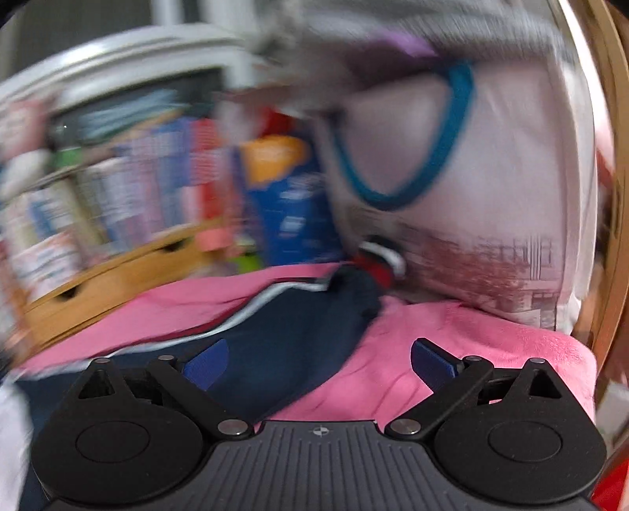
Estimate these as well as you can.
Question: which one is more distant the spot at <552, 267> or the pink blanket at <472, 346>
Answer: the pink blanket at <472, 346>

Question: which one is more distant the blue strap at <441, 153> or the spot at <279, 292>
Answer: the spot at <279, 292>

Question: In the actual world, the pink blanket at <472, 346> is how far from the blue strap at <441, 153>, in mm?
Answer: Approximately 136 mm.

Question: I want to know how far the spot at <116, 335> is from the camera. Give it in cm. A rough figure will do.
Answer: The camera is 36 cm from the spot at <116, 335>.

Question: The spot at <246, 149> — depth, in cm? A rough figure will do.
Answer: Its depth is about 30 cm.

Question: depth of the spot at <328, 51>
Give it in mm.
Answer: It's roughly 171 mm from the lens.

